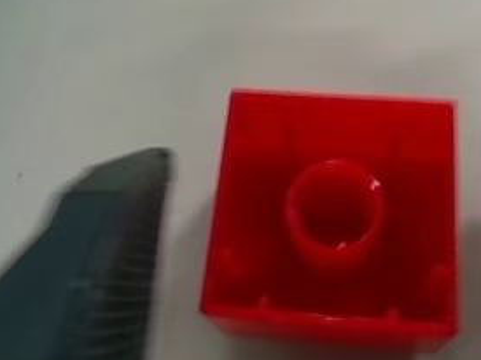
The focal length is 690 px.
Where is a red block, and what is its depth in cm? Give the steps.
Pixel: (333, 215)
Edge pixels: (215, 213), (456, 227)
Apparent size = sqrt((456 - 215)^2 + (227 - 213)^2) = 241 px
True size ≈ 3.4 cm
Distance from the camera = focal length * true size / apparent size = 690 * 3.4 / 241 = 9.7 cm
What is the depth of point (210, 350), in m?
0.106
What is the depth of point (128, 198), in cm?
7.9
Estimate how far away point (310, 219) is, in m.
0.102
